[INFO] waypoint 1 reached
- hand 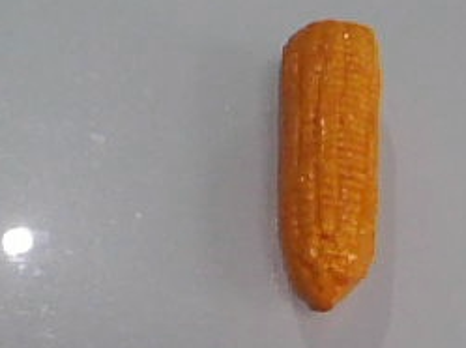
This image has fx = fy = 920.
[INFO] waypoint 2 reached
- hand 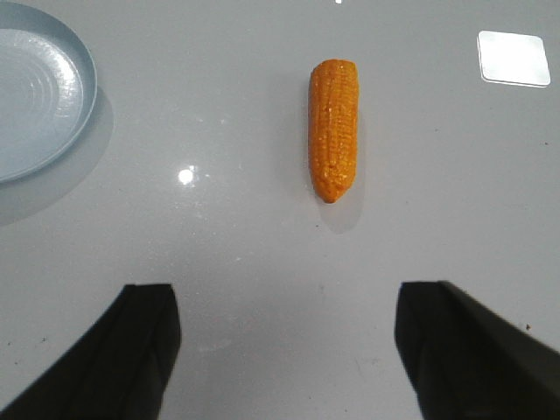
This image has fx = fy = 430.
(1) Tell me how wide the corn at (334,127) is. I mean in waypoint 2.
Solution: ~4.0 cm
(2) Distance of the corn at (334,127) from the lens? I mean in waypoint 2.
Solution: ~34.8 cm
